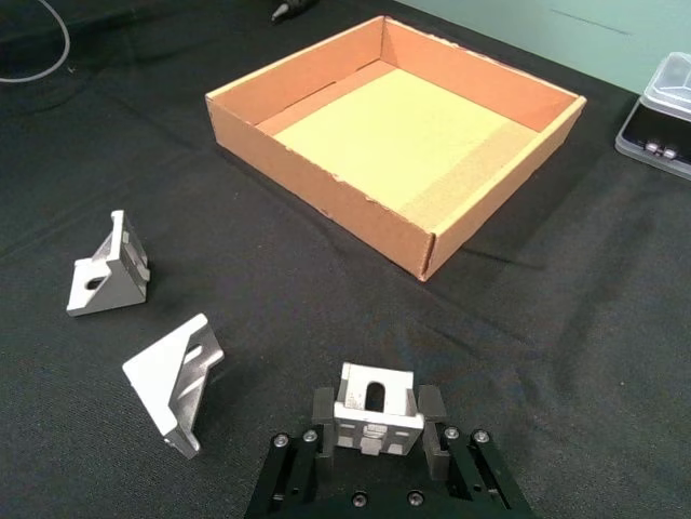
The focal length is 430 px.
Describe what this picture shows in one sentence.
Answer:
A black gripper holds a silver metal bracket above a black cloth, with two more brackets lying to the left and a shallow cardboard box behind them.
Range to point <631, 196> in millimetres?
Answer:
313
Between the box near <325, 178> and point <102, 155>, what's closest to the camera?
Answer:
box near <325, 178>
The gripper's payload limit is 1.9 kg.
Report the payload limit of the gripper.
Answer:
The gripper's payload limit is 1.9 kg.
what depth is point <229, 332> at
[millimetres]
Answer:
229
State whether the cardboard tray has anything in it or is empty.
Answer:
Empty
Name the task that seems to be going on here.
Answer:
Picking up metal brackets
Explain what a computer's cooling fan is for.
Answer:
It moves air through the computer to carry heat away from its parts so they don't overheat.
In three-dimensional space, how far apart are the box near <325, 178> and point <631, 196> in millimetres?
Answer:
230
